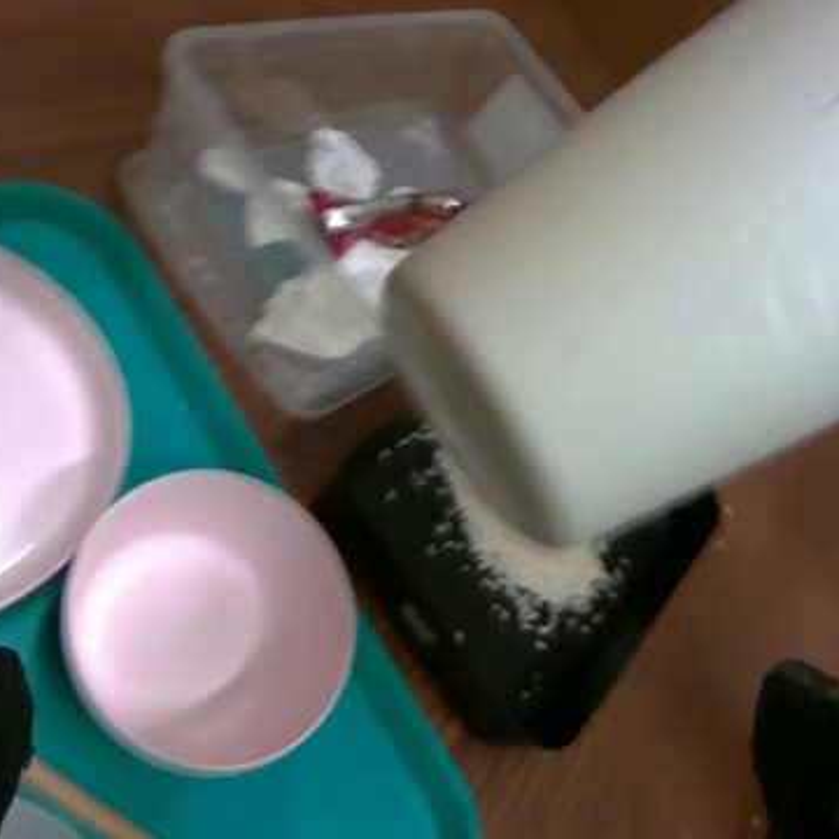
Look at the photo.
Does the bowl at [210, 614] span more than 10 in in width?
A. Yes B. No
B

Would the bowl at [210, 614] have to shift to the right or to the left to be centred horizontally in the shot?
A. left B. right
B

